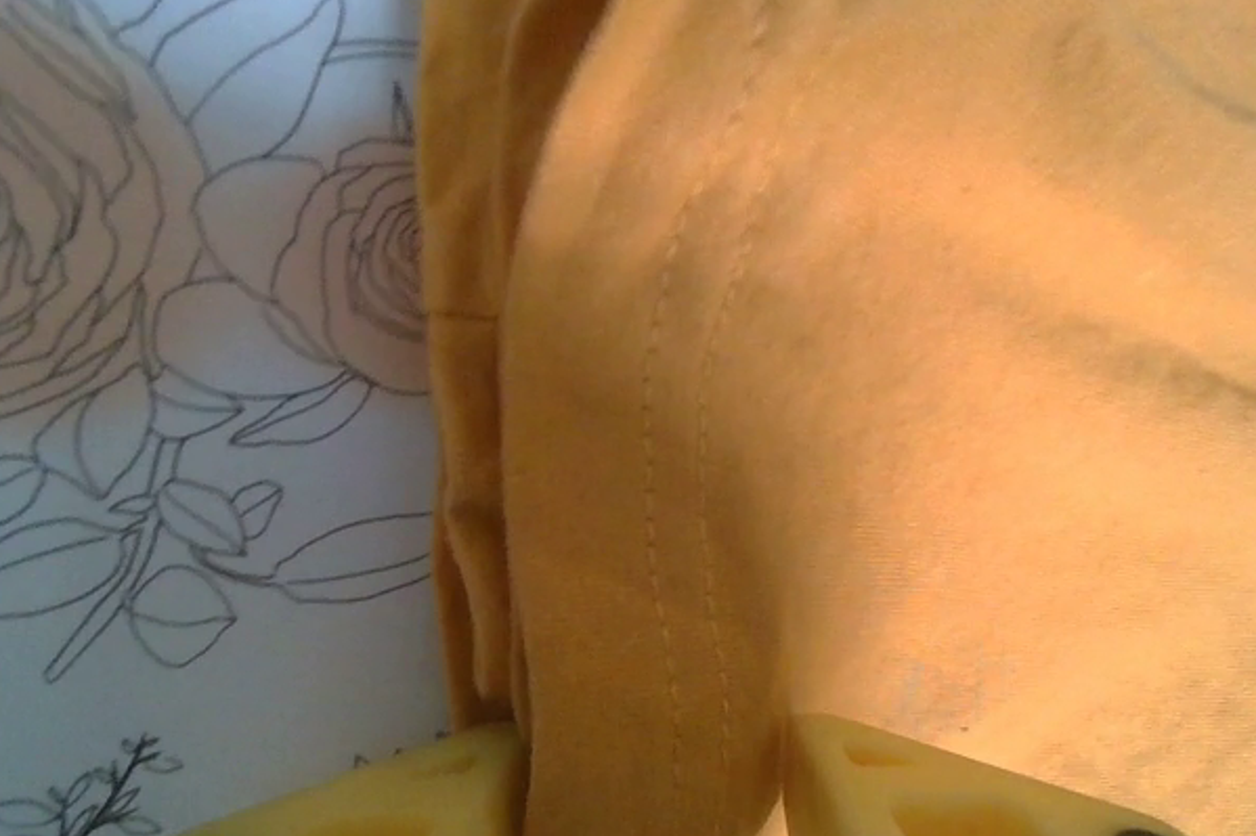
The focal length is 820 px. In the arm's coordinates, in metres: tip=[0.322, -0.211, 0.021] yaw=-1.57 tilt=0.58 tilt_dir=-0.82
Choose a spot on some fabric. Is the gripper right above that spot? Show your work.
Fabric: at (864, 283)
Spot straight below the gripper: (662, 752)
Error right in the picture ≈ 0.028 m
Error up in the picture ≈ 0.054 m
Picture right, in the arm's axes = (cos(yaw), sin(yaw)) = (cos(-1.57), sin(-1.57)) = (0.001, -1.000)
Picture up, in the arm's axes = (-sin(yaw), cos(yaw)) = (1.000, 0.001)
Move = error right · picture right + error up · picture up = 0.028 · (0.001, -1.000) + 0.054 · (1.000, 0.001) = (0.054, -0.028) m
Target = tip + move = (0.322, -0.211) + (0.054, -0.028) = (0.376, -0.239) m
Distance to move = √(0.054² + (-0.028)²) = 0.061 m
Lined up (within 0.02 m)? 0.061 ≥ 0.02, so no
